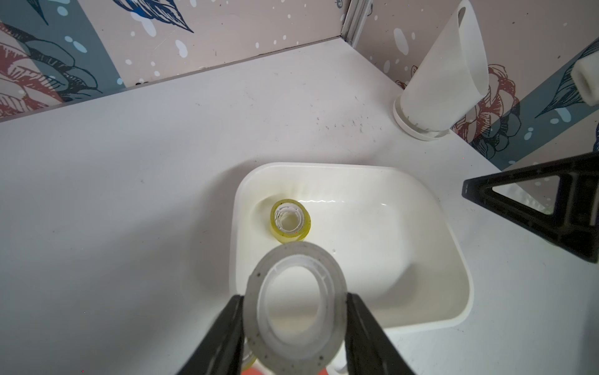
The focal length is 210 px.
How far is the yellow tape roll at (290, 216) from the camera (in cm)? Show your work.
Real size ≈ 4.7 cm
Edge pixels: (270, 223), (309, 216)
Apparent size = √((309 − 270)² + (223 − 216)²) = 40 px
Distance from the camera = focal length × real size / apparent size = 210 × 4.7 / 40 = 24.7 cm
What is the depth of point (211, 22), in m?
0.41
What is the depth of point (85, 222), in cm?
23.8
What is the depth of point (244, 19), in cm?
43.9
